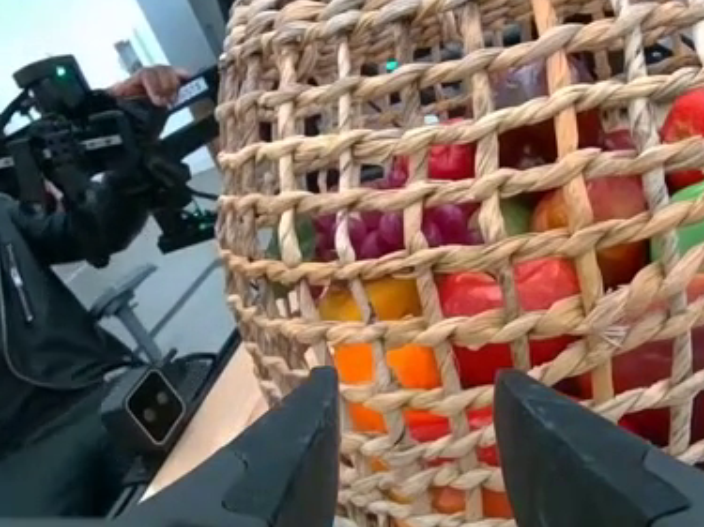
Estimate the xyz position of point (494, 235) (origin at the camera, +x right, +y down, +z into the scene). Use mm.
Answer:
(42, -8, 178)

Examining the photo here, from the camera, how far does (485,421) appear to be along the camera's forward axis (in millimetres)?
200

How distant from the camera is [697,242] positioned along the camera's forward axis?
0.589 feet

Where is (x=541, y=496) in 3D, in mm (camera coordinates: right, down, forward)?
(26, 32, 82)

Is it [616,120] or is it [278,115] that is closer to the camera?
[616,120]

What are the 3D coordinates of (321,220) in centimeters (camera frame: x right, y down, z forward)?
(-1.0, -1.5, 21.5)

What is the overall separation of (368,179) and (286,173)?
3.1cm

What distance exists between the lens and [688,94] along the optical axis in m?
0.17

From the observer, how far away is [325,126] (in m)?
0.22

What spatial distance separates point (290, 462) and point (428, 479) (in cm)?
15.3

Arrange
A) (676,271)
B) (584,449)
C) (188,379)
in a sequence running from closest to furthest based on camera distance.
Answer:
(584,449)
(676,271)
(188,379)

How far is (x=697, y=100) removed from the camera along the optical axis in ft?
0.57

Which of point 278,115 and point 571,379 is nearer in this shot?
point 571,379

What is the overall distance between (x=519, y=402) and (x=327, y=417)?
0.03m

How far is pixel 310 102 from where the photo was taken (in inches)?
8.38

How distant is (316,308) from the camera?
0.22m

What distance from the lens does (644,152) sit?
0.535 feet

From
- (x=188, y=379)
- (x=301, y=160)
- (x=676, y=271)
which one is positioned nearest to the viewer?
(x=676, y=271)

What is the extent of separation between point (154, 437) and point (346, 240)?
307mm

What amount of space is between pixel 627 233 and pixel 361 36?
0.354ft

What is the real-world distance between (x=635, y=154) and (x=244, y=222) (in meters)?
0.14

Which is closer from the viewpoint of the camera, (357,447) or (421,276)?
(421,276)

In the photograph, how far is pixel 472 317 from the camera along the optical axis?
18.7 cm
